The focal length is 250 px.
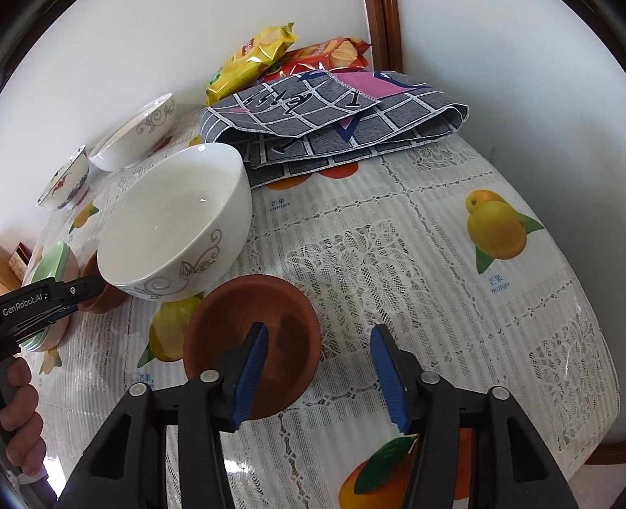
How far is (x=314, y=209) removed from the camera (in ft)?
0.613

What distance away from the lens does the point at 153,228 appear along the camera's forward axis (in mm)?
174

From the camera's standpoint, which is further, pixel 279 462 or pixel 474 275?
pixel 474 275

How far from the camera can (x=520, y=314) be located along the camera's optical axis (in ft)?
0.368

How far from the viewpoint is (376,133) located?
19.9 cm

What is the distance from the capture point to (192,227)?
0.174 m

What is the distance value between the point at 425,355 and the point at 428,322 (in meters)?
0.019

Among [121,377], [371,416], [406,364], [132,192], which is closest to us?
[406,364]

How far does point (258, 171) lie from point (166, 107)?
0.921 ft

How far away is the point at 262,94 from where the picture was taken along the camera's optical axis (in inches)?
10.15

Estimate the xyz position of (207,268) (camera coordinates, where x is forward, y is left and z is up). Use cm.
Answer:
(12.8, 5.8, -0.7)

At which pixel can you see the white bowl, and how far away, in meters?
(175, 231), 0.176 meters

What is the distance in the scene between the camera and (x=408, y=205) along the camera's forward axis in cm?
17.4

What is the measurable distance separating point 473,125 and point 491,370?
15.33 inches

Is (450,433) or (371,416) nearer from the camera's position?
(450,433)

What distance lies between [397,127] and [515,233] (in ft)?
0.431

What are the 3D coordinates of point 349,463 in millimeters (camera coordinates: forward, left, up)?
(92, -18, -104)

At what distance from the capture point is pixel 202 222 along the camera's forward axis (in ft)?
0.569
